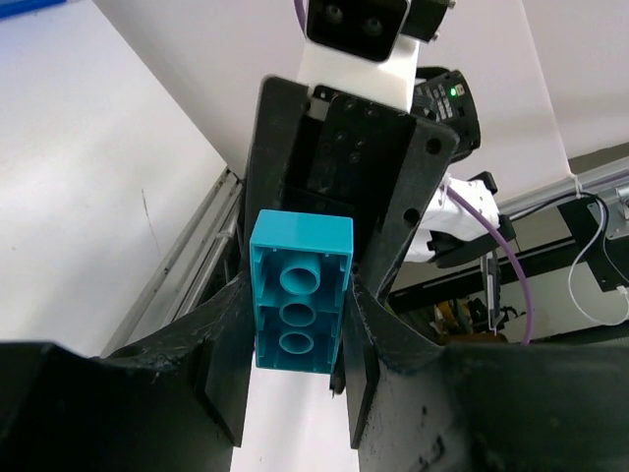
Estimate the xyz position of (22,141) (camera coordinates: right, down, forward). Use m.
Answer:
(-0.332, -0.112, 0.433)

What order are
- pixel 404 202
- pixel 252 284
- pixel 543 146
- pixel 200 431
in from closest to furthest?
1. pixel 200 431
2. pixel 252 284
3. pixel 404 202
4. pixel 543 146

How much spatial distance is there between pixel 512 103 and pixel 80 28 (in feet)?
2.230

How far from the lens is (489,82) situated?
0.611 metres

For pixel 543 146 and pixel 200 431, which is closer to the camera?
pixel 200 431

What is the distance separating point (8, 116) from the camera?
1.411 feet

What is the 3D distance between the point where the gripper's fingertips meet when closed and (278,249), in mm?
27

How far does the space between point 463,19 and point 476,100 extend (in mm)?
128

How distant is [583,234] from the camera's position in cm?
71.7

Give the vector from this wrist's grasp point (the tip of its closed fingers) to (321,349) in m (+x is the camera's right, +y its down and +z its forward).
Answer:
(0.009, 0.026, 0.000)

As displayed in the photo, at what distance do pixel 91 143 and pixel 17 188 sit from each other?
0.126 m

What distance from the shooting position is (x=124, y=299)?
472 mm

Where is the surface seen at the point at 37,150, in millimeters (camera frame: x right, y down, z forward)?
(-322, -103, 444)

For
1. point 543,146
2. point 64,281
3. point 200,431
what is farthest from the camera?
point 543,146

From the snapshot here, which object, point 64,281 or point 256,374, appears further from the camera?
point 256,374

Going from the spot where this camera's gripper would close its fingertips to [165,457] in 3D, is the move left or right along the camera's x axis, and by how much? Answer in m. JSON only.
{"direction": "left", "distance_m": 0.019}

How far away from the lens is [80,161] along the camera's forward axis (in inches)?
19.14

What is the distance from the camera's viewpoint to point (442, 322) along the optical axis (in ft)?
15.318

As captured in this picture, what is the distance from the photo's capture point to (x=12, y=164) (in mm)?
415

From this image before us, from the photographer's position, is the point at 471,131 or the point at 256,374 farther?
the point at 256,374

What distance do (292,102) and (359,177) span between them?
0.162 ft

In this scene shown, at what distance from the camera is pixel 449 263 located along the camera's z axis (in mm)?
521

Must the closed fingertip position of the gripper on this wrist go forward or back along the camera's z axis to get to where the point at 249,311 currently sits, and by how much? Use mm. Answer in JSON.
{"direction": "back", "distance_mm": 25}

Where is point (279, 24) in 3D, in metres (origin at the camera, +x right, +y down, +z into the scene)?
(-0.057, -0.352, 0.625)

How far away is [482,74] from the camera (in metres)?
0.604

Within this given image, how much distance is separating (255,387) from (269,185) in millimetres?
518

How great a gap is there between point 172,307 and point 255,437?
0.762 ft
